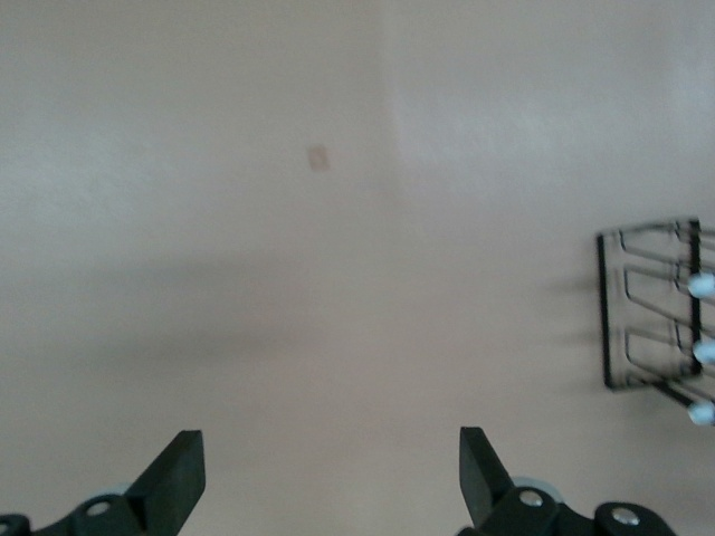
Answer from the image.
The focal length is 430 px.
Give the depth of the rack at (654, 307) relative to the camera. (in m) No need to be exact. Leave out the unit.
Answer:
0.59
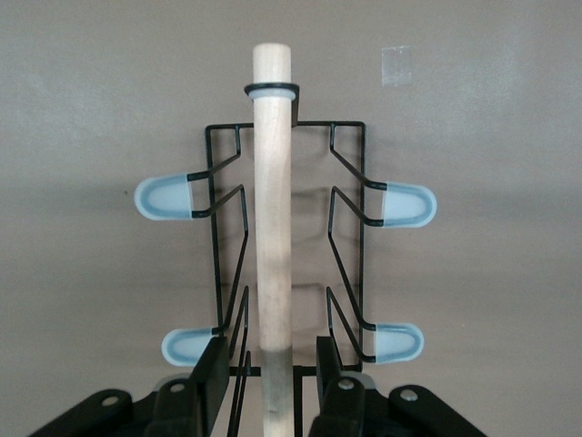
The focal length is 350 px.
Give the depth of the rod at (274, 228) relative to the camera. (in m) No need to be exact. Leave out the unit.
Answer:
0.13
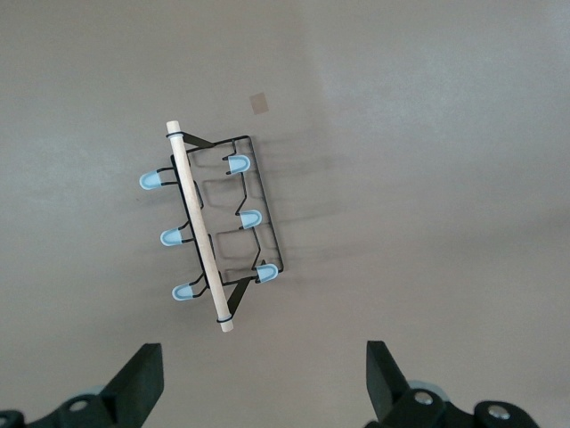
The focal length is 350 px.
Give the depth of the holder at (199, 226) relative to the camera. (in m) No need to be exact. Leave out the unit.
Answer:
0.38
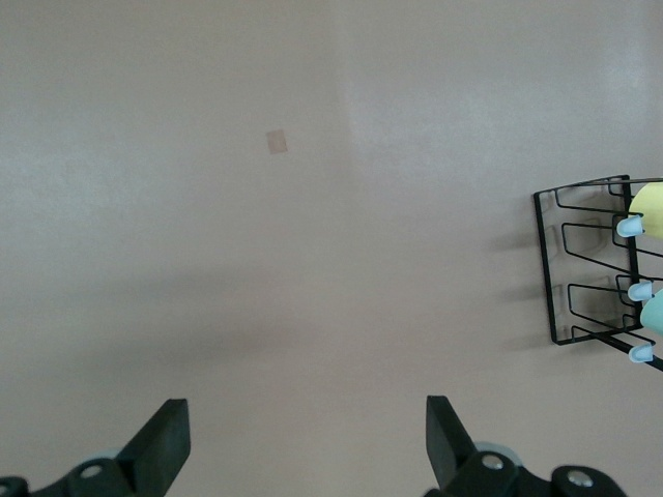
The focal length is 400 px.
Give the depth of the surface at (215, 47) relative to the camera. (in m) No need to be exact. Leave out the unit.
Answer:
0.52
